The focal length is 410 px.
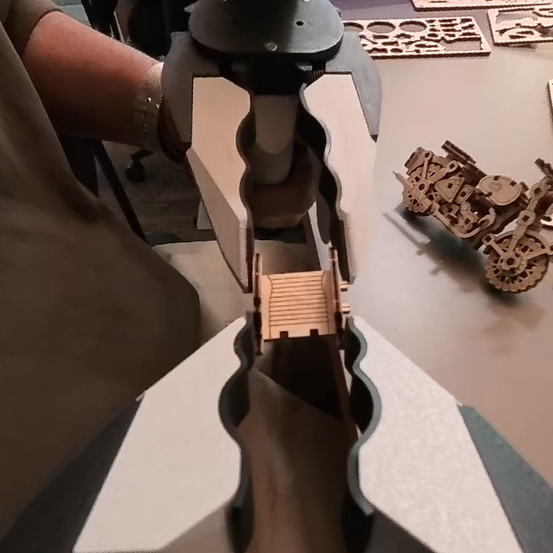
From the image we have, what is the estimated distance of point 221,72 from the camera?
216 mm

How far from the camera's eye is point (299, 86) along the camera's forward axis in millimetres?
220

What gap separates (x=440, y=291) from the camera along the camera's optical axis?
261 mm

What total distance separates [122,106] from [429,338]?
0.875 ft

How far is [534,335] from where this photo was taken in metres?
0.231

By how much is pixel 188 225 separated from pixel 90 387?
1.272m

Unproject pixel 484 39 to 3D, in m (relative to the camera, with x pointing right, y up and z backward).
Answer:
(0.229, 0.250, -0.491)

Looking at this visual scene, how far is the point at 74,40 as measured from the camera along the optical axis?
330mm

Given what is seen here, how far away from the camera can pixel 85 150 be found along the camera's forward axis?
411 millimetres

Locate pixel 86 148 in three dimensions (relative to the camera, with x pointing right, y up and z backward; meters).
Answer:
(-0.168, 0.108, -0.410)

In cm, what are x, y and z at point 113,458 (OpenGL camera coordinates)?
(-3.1, -3.5, -7.5)

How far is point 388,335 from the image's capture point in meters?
0.240

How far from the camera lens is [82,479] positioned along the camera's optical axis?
71 millimetres

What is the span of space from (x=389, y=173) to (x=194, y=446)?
0.313m

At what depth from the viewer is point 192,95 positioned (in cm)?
19.7
